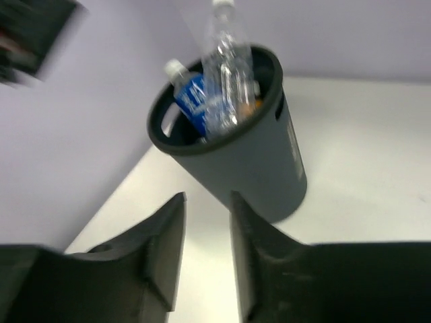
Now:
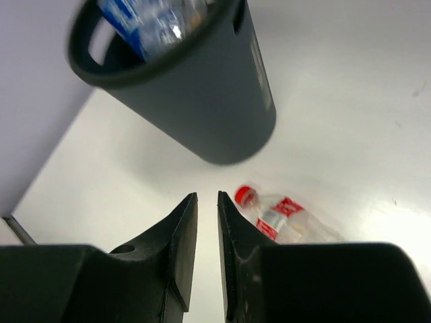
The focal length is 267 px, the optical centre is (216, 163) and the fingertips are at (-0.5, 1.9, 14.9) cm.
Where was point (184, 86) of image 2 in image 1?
[235, 158]
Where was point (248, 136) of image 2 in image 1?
[282, 200]
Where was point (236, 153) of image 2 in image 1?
[272, 214]
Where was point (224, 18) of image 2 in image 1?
[269, 110]
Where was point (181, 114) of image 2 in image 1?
[229, 179]
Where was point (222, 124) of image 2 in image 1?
[261, 188]
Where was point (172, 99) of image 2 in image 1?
[223, 167]
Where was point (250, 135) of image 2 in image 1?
[284, 199]
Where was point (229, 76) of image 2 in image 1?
[270, 151]
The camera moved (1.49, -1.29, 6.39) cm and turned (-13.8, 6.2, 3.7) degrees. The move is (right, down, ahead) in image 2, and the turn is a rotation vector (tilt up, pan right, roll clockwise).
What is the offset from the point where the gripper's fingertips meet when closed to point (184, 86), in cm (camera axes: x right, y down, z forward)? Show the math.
Same point in image 1: (235, 158)
Lens distortion: small
With the camera's turn undone = (235, 158) rotated by (13.8, -6.2, -3.7) degrees = (204, 92)
Parallax in x = 204 - 184 = 20 px
Pixels from centre = 204 - 216 = -12 px
Depth = (focal length × move right - pixels from centre × move ahead) / parallax = (267 × 1.49 - (-12) × 6.39) / 20 = (397.83 - (-76.68)) / 20 = 474.51 / 20 = 23.7 cm
Right of the camera = (x - centre x) × depth / focal length = (184 - 216) × 23.7 / 267 = -2.8 cm
Down from the camera = (y - centre y) × depth / focal length = (86 - 163) × 23.7 / 267 = -6.8 cm
Offset = (right, down, depth) - fingertips = (-2.8, -6.8, 23.7) - (-0.5, 1.9, 14.9) = (-2.3, -8.7, 8.8) cm
Is that point where the fingertips would close? no
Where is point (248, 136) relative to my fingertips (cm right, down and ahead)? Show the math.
Same point in image 1: (282, 200)
Lens distortion: small
With the camera's turn undone = (282, 200) rotated by (13.8, -6.2, -3.7) degrees = (252, 132)
Parallax in x = 252 - 248 = 4 px, too small to triangulate
Estimated depth ≈ 35.9 cm
Right of the camera = (x - centre x) × depth / focal length = (248 - 216) × 35.9 / 267 = 4.3 cm
Down from the camera = (y - centre y) × depth / focal length = (136 - 163) × 35.9 / 267 = -3.6 cm
Offset = (right, down, depth) - fingertips = (4.3, -3.6, 35.9) - (-0.5, 1.9, 14.9) = (4.8, -5.5, 21.0) cm
Is that point where the fingertips would close? no
